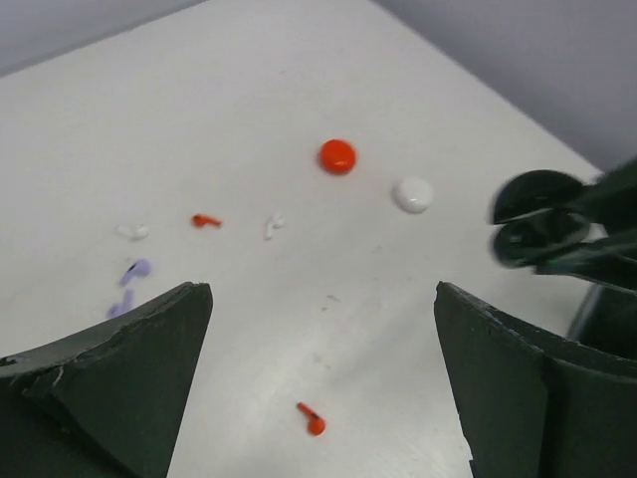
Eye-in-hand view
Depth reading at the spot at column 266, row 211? 456 millimetres
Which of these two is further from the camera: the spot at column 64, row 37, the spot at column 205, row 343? the spot at column 64, row 37
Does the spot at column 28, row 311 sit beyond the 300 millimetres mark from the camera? yes
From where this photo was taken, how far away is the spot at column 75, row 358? 76 millimetres
